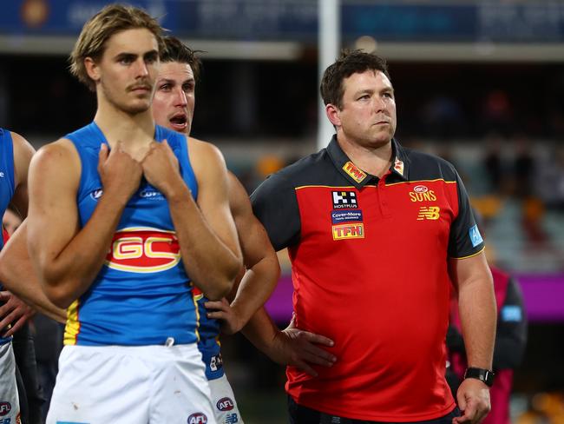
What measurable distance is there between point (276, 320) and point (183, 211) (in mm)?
20369

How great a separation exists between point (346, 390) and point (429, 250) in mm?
643

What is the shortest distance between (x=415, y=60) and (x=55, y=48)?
7532 mm

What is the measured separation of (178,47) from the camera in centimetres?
882

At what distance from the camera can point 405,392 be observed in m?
8.12

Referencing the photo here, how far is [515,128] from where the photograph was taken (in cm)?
4062

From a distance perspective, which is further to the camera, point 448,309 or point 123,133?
point 448,309

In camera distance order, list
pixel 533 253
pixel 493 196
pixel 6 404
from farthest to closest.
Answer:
1. pixel 493 196
2. pixel 533 253
3. pixel 6 404

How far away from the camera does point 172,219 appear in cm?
638

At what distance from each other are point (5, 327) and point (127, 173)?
1913 millimetres

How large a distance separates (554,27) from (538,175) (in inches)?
118

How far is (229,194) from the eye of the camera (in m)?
8.06

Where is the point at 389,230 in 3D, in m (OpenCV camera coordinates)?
(0.42, 0.07, 8.20)

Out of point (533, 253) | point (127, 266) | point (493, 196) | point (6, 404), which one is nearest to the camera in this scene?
point (127, 266)

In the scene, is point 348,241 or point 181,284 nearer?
point 181,284

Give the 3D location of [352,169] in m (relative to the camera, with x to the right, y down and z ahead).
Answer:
(0.29, -0.17, 8.48)

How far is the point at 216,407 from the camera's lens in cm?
796

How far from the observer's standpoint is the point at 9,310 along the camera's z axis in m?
8.09

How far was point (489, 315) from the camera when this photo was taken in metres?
8.52

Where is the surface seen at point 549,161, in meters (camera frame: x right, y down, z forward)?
(4.64, -0.88, 36.09)

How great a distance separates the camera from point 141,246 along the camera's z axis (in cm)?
641

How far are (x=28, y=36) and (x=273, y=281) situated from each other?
30.4 m

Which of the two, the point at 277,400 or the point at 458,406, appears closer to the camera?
the point at 458,406
